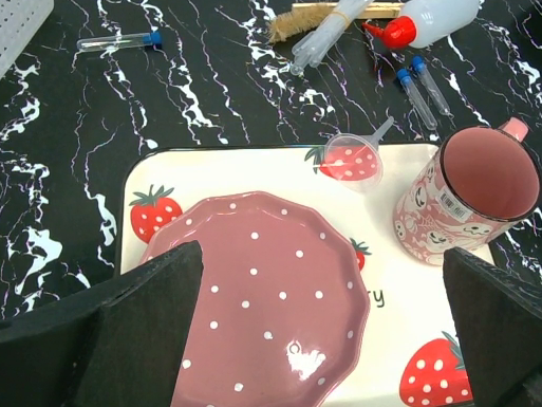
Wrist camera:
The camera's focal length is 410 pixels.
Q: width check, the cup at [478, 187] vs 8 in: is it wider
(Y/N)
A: N
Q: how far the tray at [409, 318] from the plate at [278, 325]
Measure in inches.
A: 4.7 in
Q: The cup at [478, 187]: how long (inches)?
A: 5.4 in
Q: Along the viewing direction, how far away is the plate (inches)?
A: 13.6 in
